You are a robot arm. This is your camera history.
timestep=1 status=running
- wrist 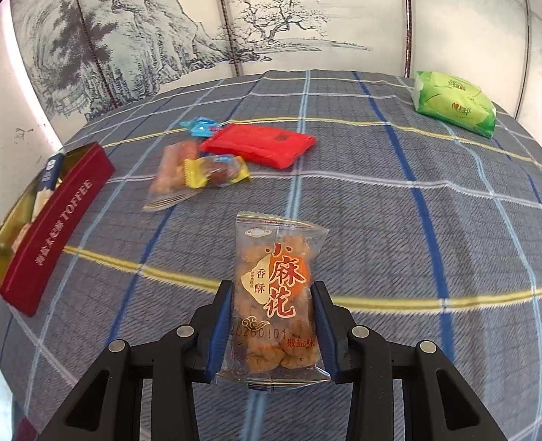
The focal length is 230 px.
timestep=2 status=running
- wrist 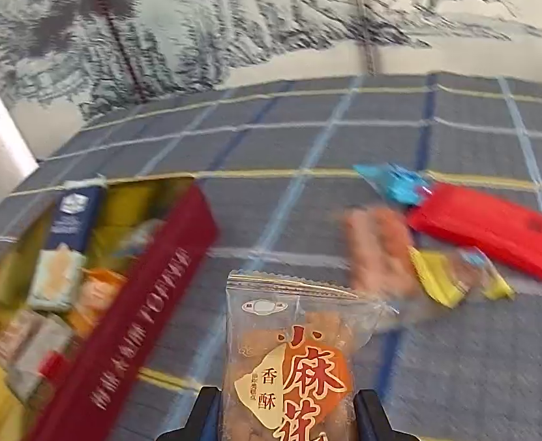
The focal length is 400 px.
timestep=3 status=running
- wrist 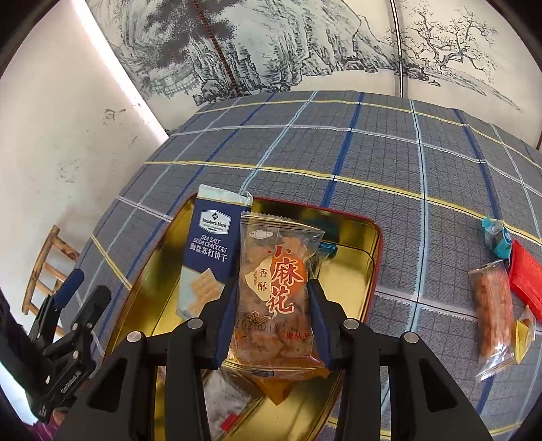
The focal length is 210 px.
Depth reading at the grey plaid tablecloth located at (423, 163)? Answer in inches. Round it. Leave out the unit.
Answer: 8
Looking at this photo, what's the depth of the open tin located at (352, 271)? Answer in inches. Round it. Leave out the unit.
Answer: 6
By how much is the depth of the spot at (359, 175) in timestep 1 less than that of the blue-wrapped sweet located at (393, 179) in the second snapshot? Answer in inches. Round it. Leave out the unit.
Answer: 3
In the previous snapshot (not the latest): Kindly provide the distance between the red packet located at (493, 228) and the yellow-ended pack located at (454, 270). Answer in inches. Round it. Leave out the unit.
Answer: 2
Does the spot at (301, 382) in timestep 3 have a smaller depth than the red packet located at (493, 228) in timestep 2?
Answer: Yes.
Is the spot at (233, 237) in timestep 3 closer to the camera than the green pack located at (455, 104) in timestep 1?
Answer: Yes.
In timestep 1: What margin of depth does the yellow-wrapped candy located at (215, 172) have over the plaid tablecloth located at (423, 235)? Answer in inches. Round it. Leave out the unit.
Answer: 2
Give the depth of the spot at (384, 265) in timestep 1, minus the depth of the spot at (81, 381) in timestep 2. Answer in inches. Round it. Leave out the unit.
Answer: -2
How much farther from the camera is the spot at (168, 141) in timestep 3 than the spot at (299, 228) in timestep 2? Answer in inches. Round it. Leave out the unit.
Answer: 6
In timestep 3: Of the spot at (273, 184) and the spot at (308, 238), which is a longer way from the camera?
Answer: spot at (273, 184)
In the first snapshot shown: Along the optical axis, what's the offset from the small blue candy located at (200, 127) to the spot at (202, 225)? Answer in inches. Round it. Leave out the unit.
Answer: -3
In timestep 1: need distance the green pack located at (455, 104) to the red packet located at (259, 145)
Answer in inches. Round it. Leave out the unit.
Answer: 11
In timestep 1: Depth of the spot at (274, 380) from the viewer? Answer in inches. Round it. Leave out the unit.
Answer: 4
